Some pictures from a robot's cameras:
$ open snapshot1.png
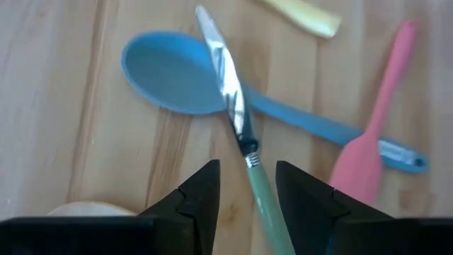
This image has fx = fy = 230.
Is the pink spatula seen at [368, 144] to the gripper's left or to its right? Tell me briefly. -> Right for the pink spatula seen at [368, 144].
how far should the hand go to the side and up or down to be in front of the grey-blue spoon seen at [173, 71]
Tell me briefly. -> About 5.1 centimetres to the left and 3.8 centimetres up.
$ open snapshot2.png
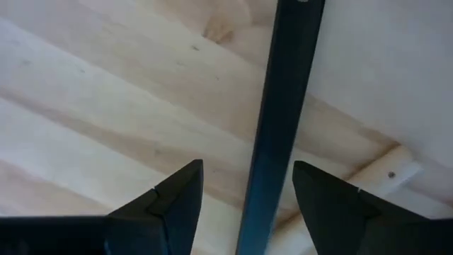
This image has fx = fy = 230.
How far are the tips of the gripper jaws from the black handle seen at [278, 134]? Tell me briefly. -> 3.8 centimetres, roughly.
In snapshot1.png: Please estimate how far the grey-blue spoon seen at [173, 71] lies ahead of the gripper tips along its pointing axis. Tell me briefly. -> Looks like 7.8 centimetres.
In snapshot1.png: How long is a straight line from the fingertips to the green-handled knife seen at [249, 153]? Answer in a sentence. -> The fingertips are 6.3 centimetres from the green-handled knife seen at [249, 153].
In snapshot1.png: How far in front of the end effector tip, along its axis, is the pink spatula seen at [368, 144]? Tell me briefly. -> About 7.1 centimetres.
